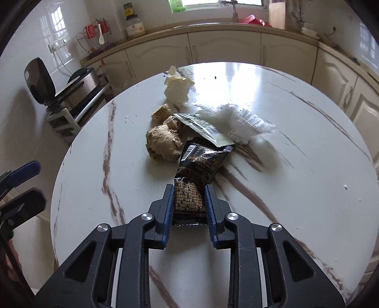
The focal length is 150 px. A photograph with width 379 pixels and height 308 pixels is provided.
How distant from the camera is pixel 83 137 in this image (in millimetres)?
245

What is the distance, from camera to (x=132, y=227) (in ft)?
0.227

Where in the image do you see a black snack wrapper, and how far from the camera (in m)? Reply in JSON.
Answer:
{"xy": [201, 163], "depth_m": 0.125}

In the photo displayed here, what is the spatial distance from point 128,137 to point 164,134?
0.268 ft

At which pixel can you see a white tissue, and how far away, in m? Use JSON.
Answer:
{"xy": [239, 123], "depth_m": 0.156}

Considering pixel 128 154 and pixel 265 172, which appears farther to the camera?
pixel 128 154

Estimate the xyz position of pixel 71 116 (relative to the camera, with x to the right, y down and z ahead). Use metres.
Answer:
(-0.633, -0.202, 0.596)

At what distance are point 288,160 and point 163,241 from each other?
6.19 inches

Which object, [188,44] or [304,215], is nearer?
[304,215]

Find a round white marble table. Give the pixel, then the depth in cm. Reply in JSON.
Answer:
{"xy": [296, 190], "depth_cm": 11.9}

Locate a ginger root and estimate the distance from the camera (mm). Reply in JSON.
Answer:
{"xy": [164, 142], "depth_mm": 161}

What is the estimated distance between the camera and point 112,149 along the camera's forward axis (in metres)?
0.202

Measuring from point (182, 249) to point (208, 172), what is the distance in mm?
75

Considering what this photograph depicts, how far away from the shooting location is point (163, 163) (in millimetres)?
171

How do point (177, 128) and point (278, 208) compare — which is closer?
point (278, 208)

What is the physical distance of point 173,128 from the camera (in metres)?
0.177

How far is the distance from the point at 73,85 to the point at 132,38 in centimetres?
85.6

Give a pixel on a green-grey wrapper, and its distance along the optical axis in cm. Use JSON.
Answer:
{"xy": [204, 129], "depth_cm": 15.7}

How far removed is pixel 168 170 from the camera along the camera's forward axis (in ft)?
0.533

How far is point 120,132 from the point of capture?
225 mm

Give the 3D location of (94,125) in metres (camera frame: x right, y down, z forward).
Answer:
(-0.195, -0.058, 0.260)

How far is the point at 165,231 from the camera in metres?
0.073
